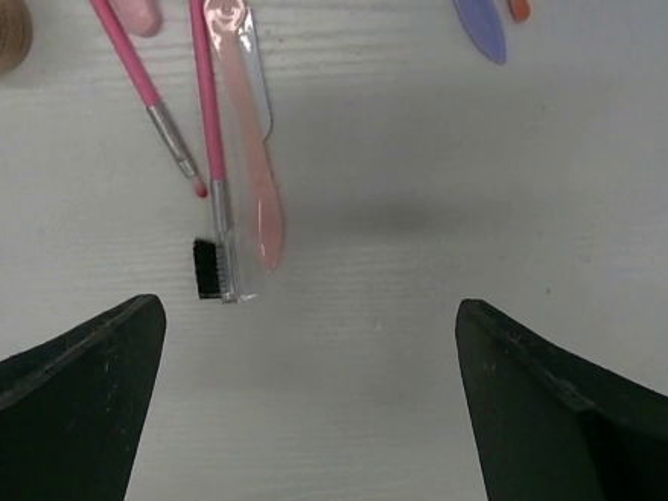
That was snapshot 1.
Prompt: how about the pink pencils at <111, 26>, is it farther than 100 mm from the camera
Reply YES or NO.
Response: YES.

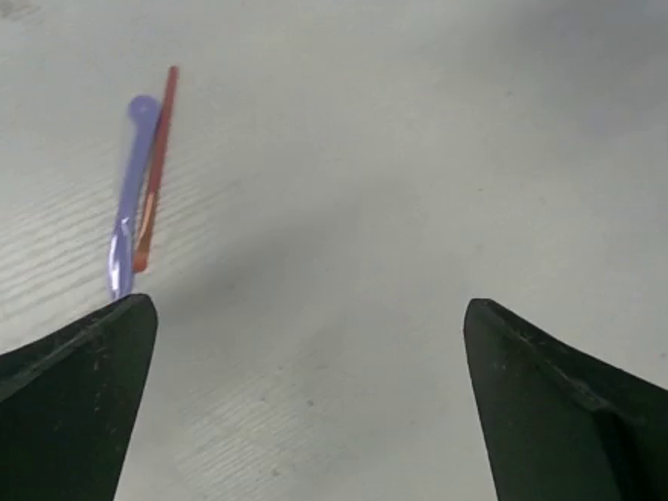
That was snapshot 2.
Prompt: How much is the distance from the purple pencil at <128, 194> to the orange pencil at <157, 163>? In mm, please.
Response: 21 mm.

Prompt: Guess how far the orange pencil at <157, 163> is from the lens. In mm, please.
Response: 295 mm.

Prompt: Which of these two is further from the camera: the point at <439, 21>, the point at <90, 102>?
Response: The point at <439, 21>.

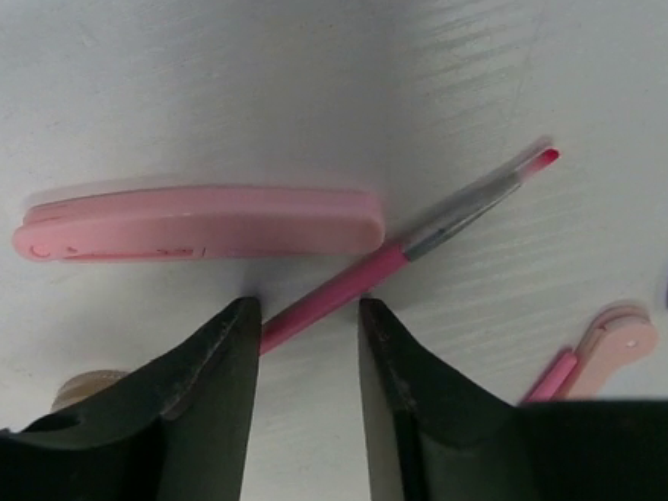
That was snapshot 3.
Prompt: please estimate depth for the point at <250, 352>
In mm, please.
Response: 131 mm.

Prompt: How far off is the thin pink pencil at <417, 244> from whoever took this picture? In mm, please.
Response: 134 mm.

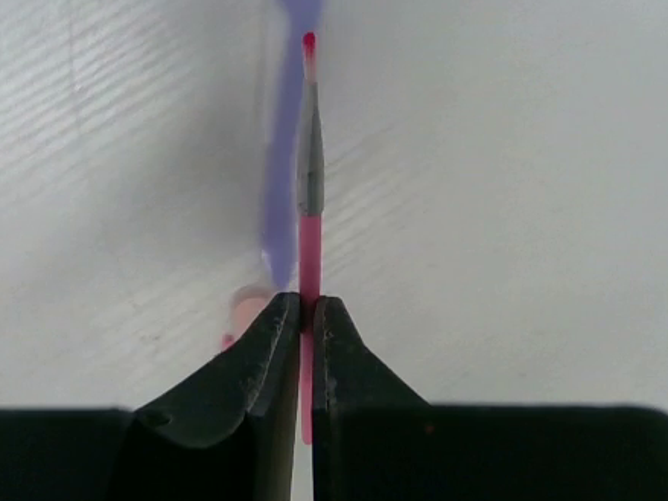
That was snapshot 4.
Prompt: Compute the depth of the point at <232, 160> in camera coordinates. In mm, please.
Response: 191 mm.

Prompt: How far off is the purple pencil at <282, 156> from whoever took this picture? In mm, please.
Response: 194 mm.

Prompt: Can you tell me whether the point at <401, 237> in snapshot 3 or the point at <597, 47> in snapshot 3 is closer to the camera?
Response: The point at <597, 47> in snapshot 3.

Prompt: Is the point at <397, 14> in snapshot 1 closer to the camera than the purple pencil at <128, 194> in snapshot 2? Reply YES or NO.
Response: YES.

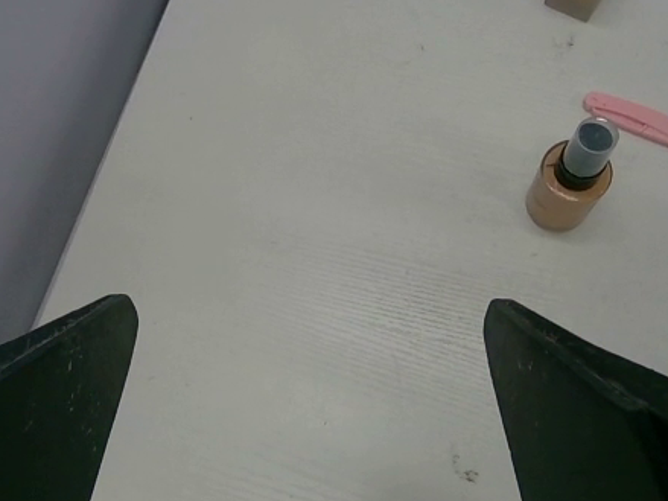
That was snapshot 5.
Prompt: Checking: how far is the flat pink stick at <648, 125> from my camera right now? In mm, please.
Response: 355 mm.

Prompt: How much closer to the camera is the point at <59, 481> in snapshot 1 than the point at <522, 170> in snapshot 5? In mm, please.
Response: 269 mm.

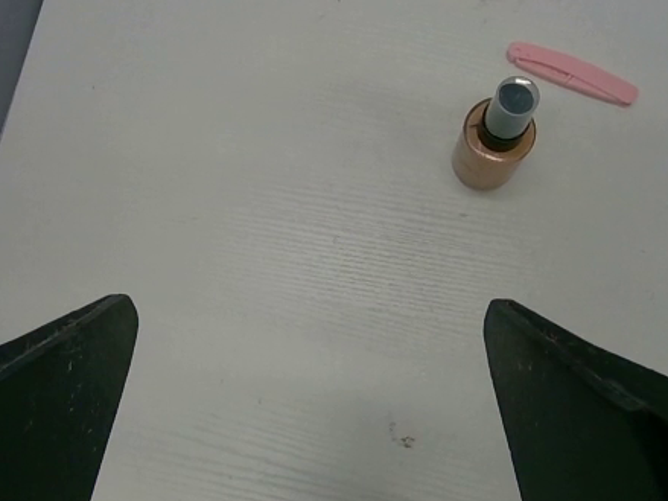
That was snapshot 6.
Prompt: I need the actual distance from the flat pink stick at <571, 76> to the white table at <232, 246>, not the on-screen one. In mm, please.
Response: 224 mm.

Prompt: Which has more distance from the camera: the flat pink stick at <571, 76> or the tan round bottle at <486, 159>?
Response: The flat pink stick.

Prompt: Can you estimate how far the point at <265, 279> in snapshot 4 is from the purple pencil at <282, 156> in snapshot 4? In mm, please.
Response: 44 mm.

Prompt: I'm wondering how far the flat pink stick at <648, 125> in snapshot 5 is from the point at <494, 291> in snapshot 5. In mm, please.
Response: 138 mm.

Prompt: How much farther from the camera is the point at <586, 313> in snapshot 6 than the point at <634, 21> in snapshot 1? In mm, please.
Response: 109 mm.

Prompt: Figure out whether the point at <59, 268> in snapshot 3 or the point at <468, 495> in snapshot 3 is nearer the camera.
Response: The point at <468, 495> in snapshot 3.

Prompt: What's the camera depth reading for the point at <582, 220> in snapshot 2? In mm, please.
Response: 367 mm.

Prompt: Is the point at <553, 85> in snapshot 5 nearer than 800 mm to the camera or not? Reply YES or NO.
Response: YES.

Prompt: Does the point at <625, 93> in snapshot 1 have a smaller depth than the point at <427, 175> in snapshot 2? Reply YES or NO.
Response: YES.

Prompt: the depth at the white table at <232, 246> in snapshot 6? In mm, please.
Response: 349 mm.

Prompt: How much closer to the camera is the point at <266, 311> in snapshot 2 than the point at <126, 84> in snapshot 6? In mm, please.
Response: 62 mm.

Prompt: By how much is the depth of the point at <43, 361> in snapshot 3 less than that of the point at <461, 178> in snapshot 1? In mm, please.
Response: 74 mm.

